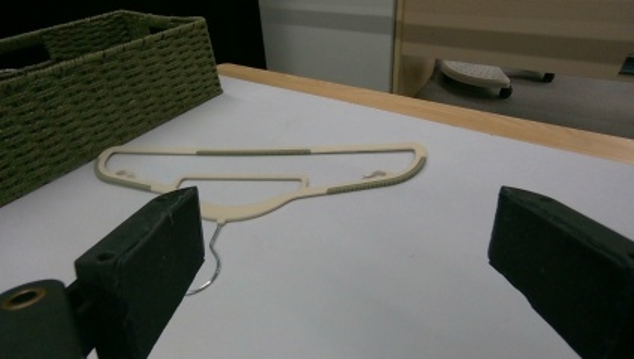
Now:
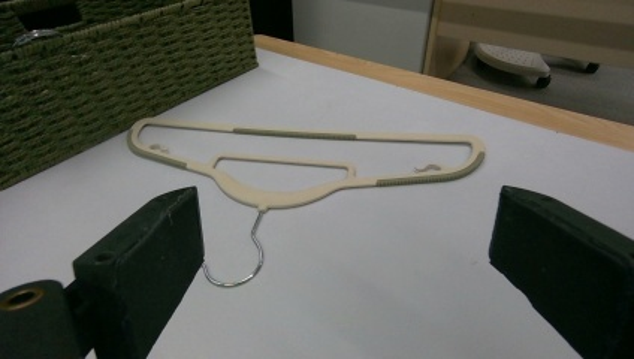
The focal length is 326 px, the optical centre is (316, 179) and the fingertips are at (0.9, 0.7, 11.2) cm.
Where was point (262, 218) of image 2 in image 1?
[220, 230]
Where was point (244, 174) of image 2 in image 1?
[205, 192]
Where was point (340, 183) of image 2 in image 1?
[293, 193]
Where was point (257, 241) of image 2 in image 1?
[215, 252]
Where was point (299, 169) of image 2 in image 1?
[257, 184]
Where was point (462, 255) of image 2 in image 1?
[413, 250]
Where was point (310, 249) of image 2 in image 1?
[264, 255]
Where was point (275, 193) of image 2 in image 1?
[233, 207]
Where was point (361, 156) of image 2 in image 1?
[314, 168]
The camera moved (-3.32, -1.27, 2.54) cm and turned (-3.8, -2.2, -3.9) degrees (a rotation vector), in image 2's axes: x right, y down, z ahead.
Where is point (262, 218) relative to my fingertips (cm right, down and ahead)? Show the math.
Match in image 1: (220, 230)
Lens distortion: small
Corrected for the turn = (220, 230) rotated by (3.8, 2.2, 3.9) degrees = (232, 202)
Disparity in x = 232 - 262 = -30 px
Pixels from centre = 232 - 316 = -84 px
Depth = (focal length * move right - pixels from centre * move ahead) / disparity = (326 * (-3.32) - (-84) * 2.54) / (-30) = (-1082.32 - (-213.36)) / (-30) = -868.96 / (-30) = 29.0 cm
Right of the camera = (x - centre x) * depth / focal length = (262 - 316) * 29.0 / 326 = -4.8 cm
Down from the camera = (y - centre y) * depth / focal length = (218 - 179) * 29.0 / 326 = 3.5 cm
Offset = (right, down, depth) - fingertips = (-4.8, 3.5, 29.0) - (0.9, 0.7, 11.2) = (-5.7, 2.8, 17.8) cm
Between the fingers? no
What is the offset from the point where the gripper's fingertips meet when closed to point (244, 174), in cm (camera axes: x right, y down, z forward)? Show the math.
Match in image 1: (205, 192)
Lens distortion: small
Corrected for the turn = (205, 192) rotated by (3.8, 2.2, 3.9) degrees = (219, 163)
Disparity in x = 219 - 244 = -25 px
Pixels from centre = 219 - 316 = -97 px
Depth = (focal length * move right - pixels from centre * move ahead) / disparity = (326 * (-3.32) - (-97) * 2.54) / (-25) = (-1082.32 - (-246.38)) / (-25) = -835.94 / (-25) = 33.4 cm
Right of the camera = (x - centre x) * depth / focal length = (244 - 316) * 33.4 / 326 = -7.4 cm
Down from the camera = (y - centre y) * depth / focal length = (174 - 179) * 33.4 / 326 = -0.5 cm
Offset = (right, down, depth) - fingertips = (-7.4, -0.5, 33.4) - (0.9, 0.7, 11.2) = (-8.3, -1.2, 22.2) cm
Between the fingers? no
